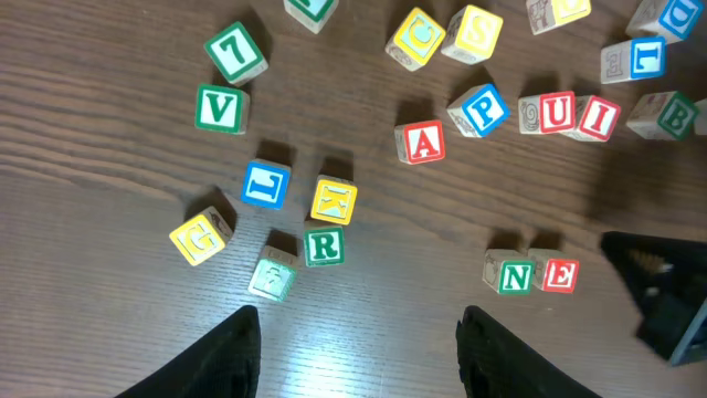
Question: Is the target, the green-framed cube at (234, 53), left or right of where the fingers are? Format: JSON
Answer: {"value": "left"}

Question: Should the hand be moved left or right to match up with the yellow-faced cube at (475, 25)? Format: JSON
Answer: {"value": "right"}

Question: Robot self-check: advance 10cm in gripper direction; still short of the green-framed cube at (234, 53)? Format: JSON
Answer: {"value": true}

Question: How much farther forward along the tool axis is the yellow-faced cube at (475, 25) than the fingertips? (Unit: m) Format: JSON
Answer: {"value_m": 0.218}

